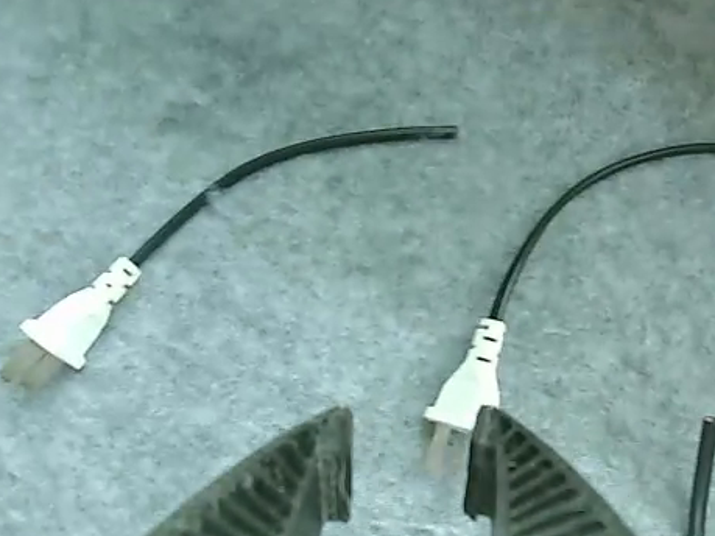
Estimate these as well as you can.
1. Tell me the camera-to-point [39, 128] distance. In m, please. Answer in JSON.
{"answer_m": 0.26}
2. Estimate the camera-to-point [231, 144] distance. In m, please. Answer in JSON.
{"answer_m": 0.26}
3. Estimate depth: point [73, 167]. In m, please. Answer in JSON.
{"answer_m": 0.26}
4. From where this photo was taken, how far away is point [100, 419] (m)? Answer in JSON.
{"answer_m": 0.24}
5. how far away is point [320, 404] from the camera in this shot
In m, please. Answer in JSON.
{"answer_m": 0.24}
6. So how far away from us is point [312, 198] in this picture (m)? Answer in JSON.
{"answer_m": 0.25}
